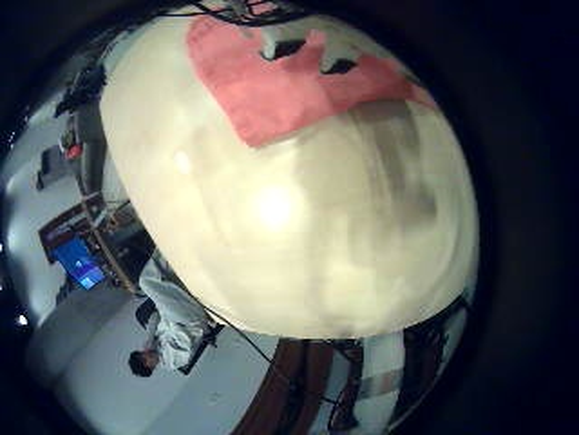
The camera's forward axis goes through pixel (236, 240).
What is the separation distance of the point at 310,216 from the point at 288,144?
0.209 feet

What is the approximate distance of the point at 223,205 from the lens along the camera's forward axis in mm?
147

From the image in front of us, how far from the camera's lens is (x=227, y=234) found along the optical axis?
0.167m

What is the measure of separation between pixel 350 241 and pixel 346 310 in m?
0.111

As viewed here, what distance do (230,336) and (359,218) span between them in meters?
1.922

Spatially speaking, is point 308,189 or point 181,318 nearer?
point 308,189

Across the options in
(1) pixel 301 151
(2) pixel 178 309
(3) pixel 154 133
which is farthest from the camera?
(2) pixel 178 309

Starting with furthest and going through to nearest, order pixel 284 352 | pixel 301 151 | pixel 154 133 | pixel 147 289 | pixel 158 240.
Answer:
pixel 284 352 → pixel 147 289 → pixel 158 240 → pixel 154 133 → pixel 301 151

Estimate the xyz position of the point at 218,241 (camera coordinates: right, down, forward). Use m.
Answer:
(-0.025, 0.001, 0.181)

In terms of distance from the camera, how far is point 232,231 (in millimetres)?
160

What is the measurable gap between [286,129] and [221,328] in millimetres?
1333

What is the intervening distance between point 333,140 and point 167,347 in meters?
1.273

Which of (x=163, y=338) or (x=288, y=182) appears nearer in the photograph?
(x=288, y=182)

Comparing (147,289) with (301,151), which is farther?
(147,289)

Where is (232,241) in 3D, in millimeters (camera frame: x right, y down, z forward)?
(-5, 1, 169)

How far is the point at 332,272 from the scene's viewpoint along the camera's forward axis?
0.412 ft

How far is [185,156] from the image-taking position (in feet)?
0.440

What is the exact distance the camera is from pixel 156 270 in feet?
2.499

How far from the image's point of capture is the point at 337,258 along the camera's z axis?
11.5 centimetres

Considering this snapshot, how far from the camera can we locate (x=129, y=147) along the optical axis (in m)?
0.169

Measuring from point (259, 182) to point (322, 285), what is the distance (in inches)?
5.32

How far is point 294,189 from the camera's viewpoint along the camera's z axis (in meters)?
0.105

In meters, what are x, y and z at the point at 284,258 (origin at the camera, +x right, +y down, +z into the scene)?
(0.054, 0.019, 0.145)
